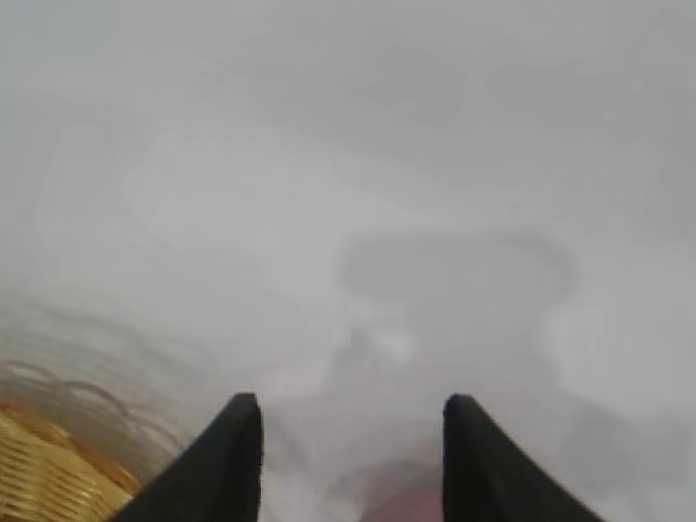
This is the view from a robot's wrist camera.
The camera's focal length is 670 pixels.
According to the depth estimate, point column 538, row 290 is 26.7 cm from the camera.
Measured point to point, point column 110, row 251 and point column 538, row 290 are 18.5 cm apart.
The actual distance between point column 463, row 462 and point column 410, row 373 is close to 16.8 cm.
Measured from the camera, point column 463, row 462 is 10.4 cm away.
